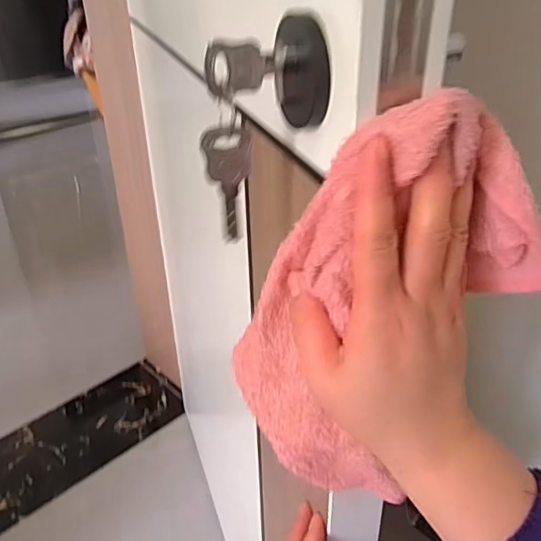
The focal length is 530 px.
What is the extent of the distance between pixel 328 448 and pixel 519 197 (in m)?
0.171

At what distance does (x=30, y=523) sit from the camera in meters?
1.112

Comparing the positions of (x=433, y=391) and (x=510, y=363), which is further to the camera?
(x=510, y=363)

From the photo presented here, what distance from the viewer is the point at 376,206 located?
9.07 inches

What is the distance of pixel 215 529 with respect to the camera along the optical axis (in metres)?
1.076

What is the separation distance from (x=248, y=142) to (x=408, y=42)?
89 millimetres

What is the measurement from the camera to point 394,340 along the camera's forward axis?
0.253 metres

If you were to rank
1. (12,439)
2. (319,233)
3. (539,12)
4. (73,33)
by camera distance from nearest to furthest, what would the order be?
(319,233) < (539,12) < (12,439) < (73,33)

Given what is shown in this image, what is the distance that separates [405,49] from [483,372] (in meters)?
0.740

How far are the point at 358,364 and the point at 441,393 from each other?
45 millimetres

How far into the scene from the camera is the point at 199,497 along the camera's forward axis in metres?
1.136

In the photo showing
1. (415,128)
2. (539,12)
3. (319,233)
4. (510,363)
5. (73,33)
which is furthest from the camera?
(73,33)

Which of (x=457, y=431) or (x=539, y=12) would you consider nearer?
(x=457, y=431)

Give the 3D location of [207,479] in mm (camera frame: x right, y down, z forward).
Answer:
(-135, 446, 1139)

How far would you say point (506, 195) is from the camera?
10.26 inches

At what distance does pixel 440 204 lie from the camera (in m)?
0.240

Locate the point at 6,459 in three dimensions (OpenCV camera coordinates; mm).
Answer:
(-618, 442, 1251)

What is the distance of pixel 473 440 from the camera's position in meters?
0.270

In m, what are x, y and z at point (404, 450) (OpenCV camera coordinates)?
(0.066, 0.089, 0.264)

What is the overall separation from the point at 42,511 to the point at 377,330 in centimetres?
114.5

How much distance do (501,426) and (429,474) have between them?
2.176 feet

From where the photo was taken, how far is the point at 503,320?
804mm

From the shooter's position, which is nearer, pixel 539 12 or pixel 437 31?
pixel 437 31
